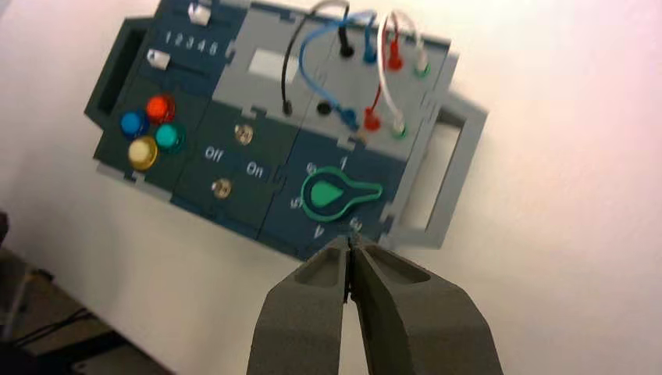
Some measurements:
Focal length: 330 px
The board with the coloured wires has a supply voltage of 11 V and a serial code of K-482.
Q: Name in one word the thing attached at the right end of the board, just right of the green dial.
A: Handle
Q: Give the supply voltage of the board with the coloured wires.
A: 11 V
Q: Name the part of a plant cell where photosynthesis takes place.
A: The chloroplast
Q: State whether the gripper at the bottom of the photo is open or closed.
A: The gripper is closed.
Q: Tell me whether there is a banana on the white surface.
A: No, there is no banana on the white surface.
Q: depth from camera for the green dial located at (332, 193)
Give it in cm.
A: 25.9 centimetres
